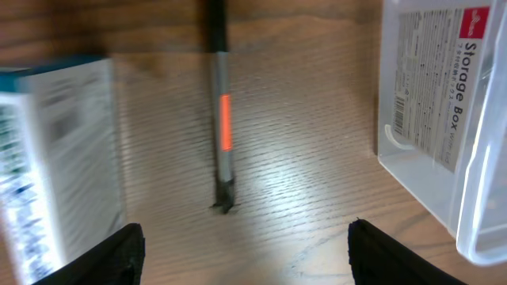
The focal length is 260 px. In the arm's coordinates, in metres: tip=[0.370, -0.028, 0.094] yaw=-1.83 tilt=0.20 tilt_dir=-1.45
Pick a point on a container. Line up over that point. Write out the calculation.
Container: pixel (442, 96)
Going straight down, the gripper lands at: (228, 135)
Gap right in the picture ≈ 0.104 m
Gap up in the picture ≈ 0.041 m
Picture right, in the arm's axes = (cos(yaw), sin(yaw)) = (cos(-1.83), sin(-1.83)) = (-0.256, -0.967)
Picture up, in the arm's axes = (-sin(yaw), cos(yaw)) = (0.967, -0.256)
Move = gap right × picture right + gap up × picture up = 0.104 × (-0.256, -0.967) + 0.041 × (0.967, -0.256) = (0.013, -0.111) m
New position = tip + move = (0.370, -0.028) + (0.013, -0.111) = (0.383, -0.139) m
Distance to move = √(0.013² + (-0.111)²) = 0.112 m
Lined up already (within 0.02 m)? 0.112 ≥ 0.02, so no
